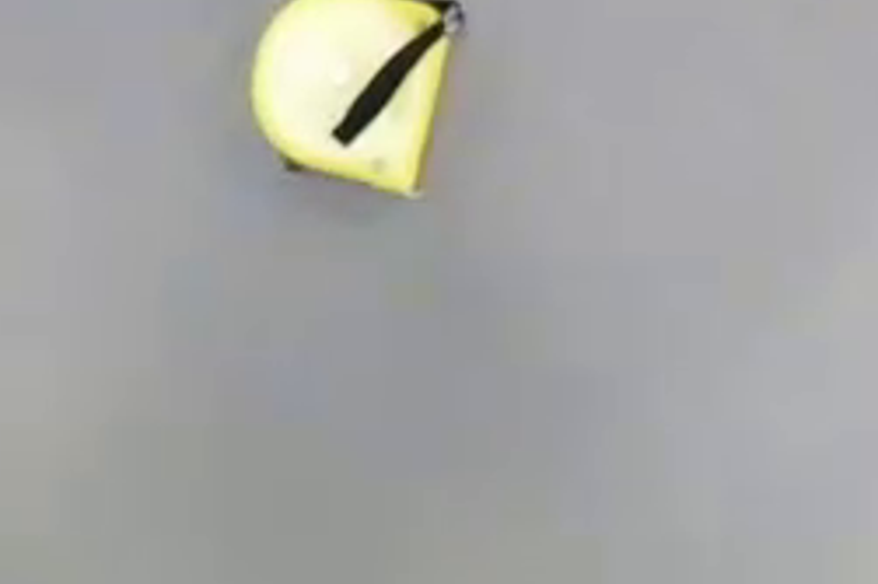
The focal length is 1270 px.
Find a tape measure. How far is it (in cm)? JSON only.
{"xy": [351, 85], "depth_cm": 38.2}
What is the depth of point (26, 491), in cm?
42.9
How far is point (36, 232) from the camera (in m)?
0.418
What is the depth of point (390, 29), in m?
0.381
